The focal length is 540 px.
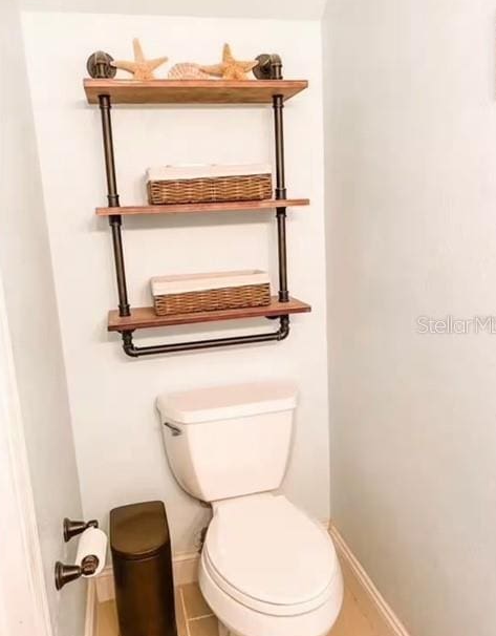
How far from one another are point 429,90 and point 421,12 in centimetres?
18

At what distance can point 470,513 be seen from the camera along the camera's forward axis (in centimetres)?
127

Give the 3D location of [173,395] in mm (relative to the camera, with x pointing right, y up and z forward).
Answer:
(-260, -269, 1899)

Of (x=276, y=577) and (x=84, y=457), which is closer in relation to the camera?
(x=276, y=577)

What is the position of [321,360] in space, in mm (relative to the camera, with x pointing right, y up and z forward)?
(279, -161, 2062)

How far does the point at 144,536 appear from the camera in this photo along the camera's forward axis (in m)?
1.71

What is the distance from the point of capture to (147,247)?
183 centimetres

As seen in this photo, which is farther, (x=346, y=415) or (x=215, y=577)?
(x=346, y=415)

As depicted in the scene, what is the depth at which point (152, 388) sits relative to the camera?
1909 millimetres

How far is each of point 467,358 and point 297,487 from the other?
3.64 ft

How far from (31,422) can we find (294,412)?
3.23ft

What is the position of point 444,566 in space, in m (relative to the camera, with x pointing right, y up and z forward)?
(0.51, -0.64, 1.39)

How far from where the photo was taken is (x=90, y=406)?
73.5 inches

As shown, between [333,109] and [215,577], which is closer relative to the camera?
[215,577]

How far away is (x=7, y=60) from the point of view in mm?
1266

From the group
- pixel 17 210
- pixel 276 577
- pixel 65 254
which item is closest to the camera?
pixel 17 210

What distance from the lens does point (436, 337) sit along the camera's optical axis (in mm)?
1337

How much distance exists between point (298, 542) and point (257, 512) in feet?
0.65

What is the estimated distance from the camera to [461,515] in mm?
1299

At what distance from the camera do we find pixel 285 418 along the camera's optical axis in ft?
6.01

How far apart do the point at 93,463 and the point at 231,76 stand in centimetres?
135

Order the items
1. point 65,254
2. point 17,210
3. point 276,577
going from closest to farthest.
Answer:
point 17,210 → point 276,577 → point 65,254

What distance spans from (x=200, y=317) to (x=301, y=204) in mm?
480
